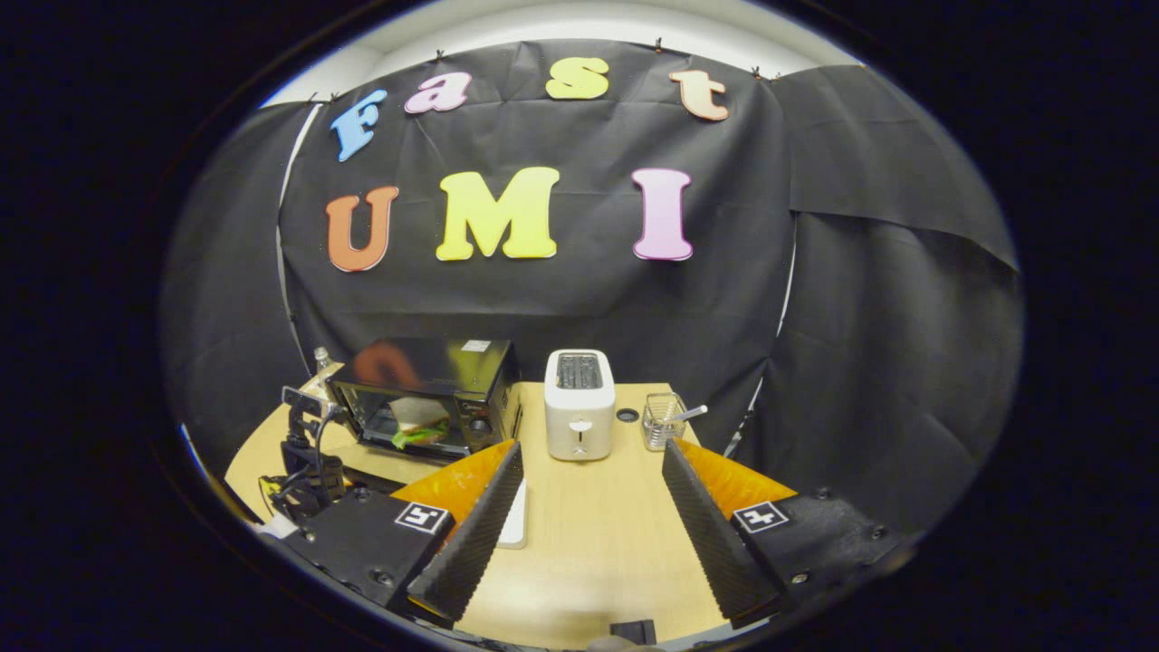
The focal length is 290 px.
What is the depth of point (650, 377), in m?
0.854
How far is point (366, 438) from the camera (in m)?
0.417
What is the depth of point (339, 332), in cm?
78.1
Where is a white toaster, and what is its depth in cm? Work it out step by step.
Pixel: (577, 377)
Opposite edges: (545, 405), (614, 405)
Size in pixels = 614 - 545 = 69 px
Actual size ≈ 10.6 cm
Distance = focal length × actual size / size in pixels = 290 × 10.6 / 69 = 44.6 cm
